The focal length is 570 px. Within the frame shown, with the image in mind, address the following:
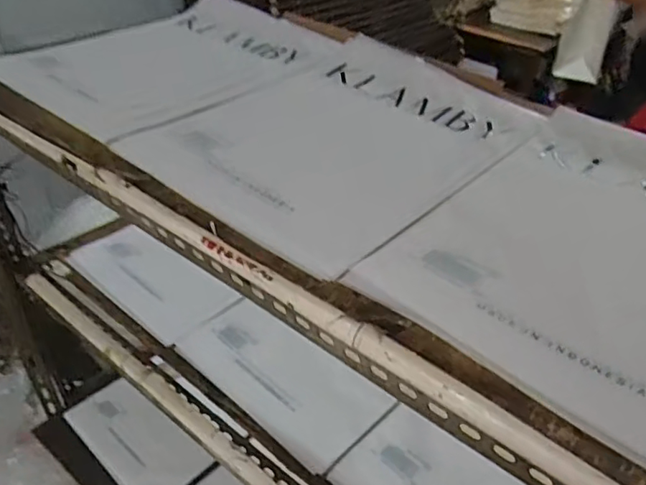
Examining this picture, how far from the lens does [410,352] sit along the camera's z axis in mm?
391

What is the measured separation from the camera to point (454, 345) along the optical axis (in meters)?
0.396

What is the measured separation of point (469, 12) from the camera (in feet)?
7.283

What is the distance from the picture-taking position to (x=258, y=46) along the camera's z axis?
2.753 ft

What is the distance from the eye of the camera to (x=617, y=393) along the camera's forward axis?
37.4 centimetres

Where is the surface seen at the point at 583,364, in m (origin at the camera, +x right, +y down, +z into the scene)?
(0.180, 0.085, 0.394)

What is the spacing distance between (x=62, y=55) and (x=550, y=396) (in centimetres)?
72.4

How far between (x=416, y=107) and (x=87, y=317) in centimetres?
58.6

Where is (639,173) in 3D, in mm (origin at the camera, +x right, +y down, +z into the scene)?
(324, -70, 592)

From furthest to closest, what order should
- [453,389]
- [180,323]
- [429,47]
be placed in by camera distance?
[429,47] > [180,323] > [453,389]

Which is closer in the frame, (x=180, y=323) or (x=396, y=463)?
(x=396, y=463)

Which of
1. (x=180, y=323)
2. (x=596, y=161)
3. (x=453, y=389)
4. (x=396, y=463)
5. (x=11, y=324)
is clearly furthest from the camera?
(x=11, y=324)

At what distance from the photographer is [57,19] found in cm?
140.3

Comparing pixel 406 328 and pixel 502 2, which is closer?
pixel 406 328

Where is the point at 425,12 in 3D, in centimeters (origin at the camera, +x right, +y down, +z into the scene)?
(37.0, -83.1, 209.7)

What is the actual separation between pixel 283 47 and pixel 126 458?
0.801 meters

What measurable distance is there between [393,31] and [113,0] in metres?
1.079

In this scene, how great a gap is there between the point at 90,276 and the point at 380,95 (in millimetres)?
562

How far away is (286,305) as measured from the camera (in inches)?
17.71

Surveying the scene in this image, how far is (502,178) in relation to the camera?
0.589 meters

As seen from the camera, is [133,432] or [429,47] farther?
[429,47]

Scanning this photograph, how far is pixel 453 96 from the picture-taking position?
28.23 inches

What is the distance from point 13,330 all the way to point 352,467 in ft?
2.162
